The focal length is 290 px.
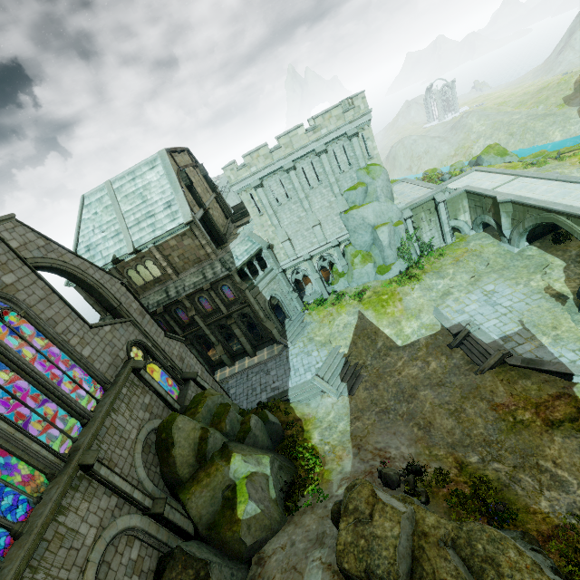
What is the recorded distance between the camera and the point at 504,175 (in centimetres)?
2816

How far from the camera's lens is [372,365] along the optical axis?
23.8 meters

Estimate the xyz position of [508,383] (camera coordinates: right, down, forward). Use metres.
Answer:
(13.45, 5.77, 17.83)

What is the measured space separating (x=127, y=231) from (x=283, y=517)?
24528mm

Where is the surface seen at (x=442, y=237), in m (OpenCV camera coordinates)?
(16.30, -5.56, 30.95)

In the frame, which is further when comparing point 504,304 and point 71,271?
point 504,304

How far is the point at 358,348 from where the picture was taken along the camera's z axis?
83.1 feet

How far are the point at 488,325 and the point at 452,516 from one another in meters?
12.8

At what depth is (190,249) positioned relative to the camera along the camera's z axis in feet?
86.9

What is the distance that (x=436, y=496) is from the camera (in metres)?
14.6

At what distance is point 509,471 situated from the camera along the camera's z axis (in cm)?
1512

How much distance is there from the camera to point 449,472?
15602 mm

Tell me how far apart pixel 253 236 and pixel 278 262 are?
149 inches

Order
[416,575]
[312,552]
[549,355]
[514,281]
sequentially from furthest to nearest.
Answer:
[514,281], [549,355], [312,552], [416,575]

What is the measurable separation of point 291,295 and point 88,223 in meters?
20.6

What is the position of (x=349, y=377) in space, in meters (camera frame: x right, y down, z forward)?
(4.83, 7.12, 23.61)

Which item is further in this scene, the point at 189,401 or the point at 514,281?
the point at 514,281

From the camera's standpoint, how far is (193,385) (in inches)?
849

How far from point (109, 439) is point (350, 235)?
25.0 metres

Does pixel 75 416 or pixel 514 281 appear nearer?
pixel 75 416

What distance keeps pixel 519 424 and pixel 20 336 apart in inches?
999

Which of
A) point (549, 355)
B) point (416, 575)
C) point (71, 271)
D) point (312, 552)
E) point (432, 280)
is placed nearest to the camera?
point (416, 575)

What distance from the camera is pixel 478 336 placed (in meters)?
20.7
